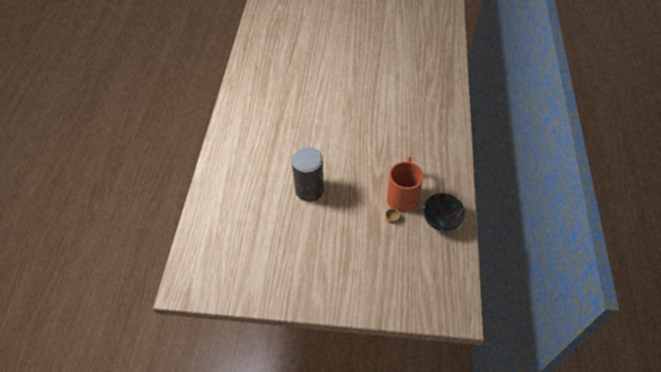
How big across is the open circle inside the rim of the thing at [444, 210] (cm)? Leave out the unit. 8.4
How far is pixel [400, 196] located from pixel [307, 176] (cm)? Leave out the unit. 20.1
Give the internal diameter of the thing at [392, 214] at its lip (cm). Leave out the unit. 2.9
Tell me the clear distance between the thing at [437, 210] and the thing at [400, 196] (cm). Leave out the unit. 1.9
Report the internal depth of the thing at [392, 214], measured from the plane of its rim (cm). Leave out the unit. 1.3
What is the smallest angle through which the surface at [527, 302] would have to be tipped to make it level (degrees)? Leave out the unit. 90
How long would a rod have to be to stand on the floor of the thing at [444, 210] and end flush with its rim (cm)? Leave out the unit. 3.4
